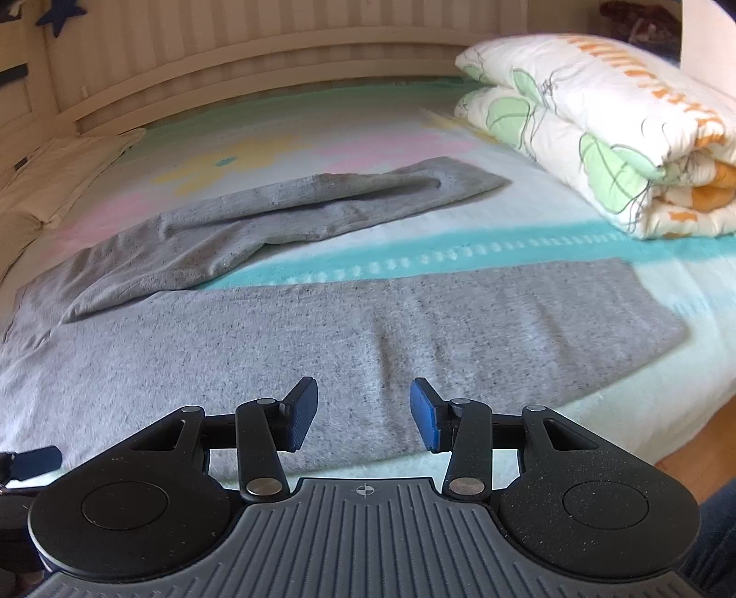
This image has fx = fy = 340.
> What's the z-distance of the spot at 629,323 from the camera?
The spot at 629,323 appears at a camera distance of 9.7 inches.
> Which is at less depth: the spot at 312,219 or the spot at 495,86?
In this photo, of the spot at 312,219 and the spot at 495,86, the one closer to the camera is the spot at 312,219.
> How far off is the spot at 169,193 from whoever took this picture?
The depth of the spot at 169,193 is 22.0 inches.
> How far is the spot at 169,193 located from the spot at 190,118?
The estimated distance from the spot at 190,118 to the spot at 169,193 is 29.1 inches.
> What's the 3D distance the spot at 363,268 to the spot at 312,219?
Between the spot at 363,268 and the spot at 312,219, the distance is 4.6 inches.
